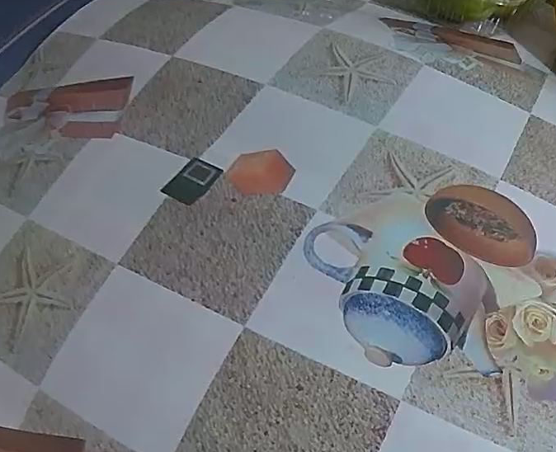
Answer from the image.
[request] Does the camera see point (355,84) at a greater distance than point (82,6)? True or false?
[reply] False
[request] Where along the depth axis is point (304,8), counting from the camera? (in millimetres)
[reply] 323
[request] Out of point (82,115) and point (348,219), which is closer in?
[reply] point (348,219)
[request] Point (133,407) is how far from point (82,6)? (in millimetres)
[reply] 320
